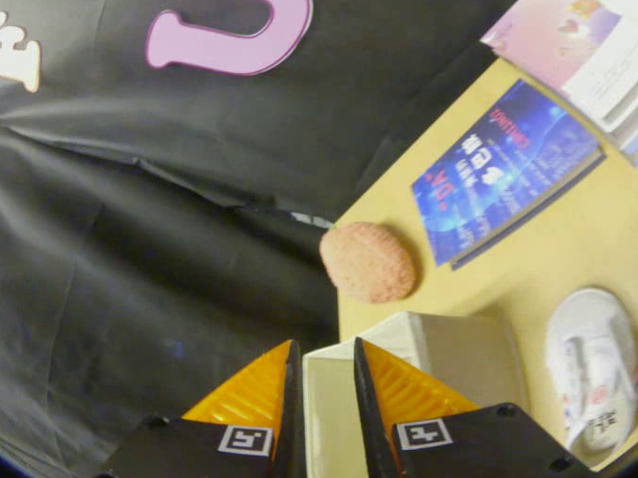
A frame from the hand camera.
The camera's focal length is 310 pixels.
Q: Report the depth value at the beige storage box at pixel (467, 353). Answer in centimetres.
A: 23.6 cm
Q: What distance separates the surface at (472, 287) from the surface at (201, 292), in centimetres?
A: 53.9 cm
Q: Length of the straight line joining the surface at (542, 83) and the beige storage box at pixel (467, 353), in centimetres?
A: 35.3 cm
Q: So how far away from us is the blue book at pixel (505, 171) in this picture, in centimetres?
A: 31.1 cm
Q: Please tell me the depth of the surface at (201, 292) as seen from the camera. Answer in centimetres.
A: 63.7 cm
